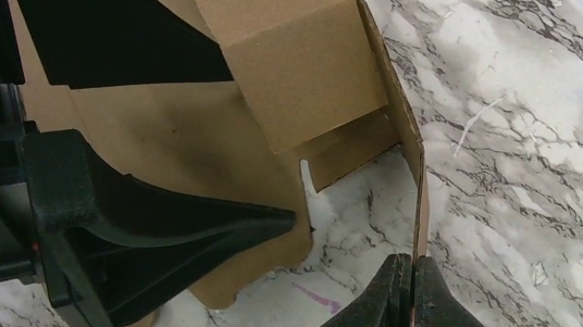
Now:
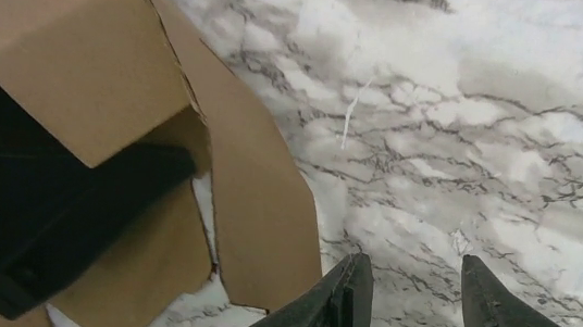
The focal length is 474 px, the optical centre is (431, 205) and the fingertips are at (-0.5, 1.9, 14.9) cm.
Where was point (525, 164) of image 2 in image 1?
out of view
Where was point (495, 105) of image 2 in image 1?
out of view
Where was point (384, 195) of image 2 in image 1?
[482, 211]
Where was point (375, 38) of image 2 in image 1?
[510, 64]
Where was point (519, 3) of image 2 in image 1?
out of view
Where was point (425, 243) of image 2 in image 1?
[507, 267]
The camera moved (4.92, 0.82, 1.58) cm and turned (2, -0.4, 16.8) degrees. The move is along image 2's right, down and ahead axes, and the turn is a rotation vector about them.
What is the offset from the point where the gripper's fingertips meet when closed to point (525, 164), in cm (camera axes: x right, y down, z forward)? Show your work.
In image 1: out of view, so can't triangulate
Depth by eye ≈ 21.5 cm
Right of the camera = (x − centre x) × depth ÷ focal length = (525 − 431) × 21.5 ÷ 474 = 4.3 cm
Down from the camera = (y − centre y) × depth ÷ focal length = (164 − 205) × 21.5 ÷ 474 = -1.9 cm
From the fingertips = (right, down, depth) − fingertips = (4.3, -1.9, 21.5) − (-0.5, 1.9, 14.9) = (4.8, -3.8, 6.6) cm
Between the fingers? no
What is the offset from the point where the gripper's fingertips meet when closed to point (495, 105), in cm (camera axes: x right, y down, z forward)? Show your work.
In image 1: out of view, so can't triangulate
Depth by eye ≈ 22.2 cm
Right of the camera = (x − centre x) × depth ÷ focal length = (495 − 431) × 22.2 ÷ 474 = 3.0 cm
Down from the camera = (y − centre y) × depth ÷ focal length = (105 − 205) × 22.2 ÷ 474 = -4.7 cm
From the fingertips = (right, down, depth) − fingertips = (3.0, -4.7, 22.2) − (-0.5, 1.9, 14.9) = (3.5, -6.6, 7.3) cm
Between the fingers? no
